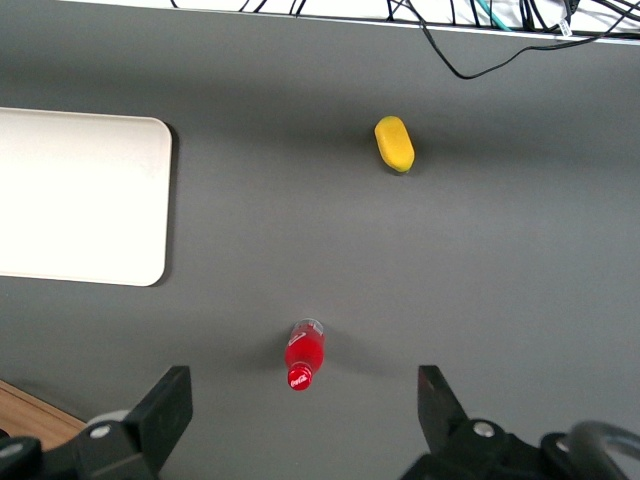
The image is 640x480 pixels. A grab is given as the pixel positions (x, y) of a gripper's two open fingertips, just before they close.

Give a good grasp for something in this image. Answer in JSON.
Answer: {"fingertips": [[377, 166], [406, 121]]}

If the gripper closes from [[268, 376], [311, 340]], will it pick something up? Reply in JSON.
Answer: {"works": false, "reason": "slips"}

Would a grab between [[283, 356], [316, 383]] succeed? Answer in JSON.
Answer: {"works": true}

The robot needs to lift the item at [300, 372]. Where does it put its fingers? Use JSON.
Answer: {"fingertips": [[283, 348], [318, 390]]}

